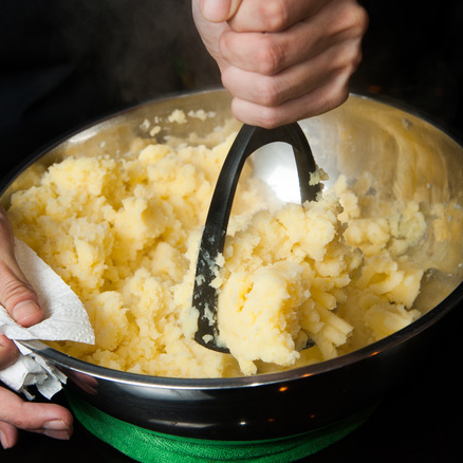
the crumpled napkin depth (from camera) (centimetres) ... 47.4
